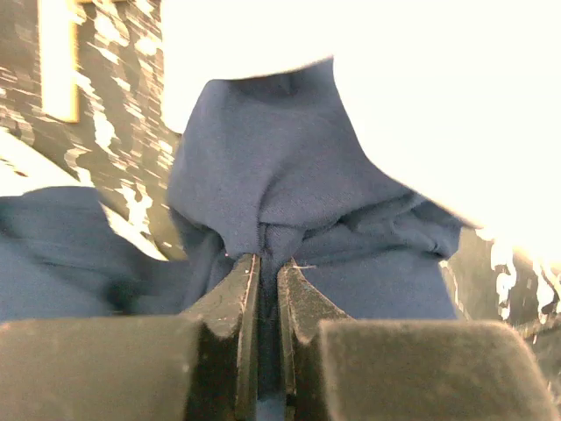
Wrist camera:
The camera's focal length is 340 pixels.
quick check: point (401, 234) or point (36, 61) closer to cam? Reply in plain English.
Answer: Of point (401, 234) and point (36, 61), the one in front from the camera's view is point (401, 234).
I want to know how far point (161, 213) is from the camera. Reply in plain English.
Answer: As far as I can tell, point (161, 213) is 35.3 cm from the camera.
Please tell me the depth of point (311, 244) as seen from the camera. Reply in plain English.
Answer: As far as I can tell, point (311, 244) is 15.0 cm from the camera.
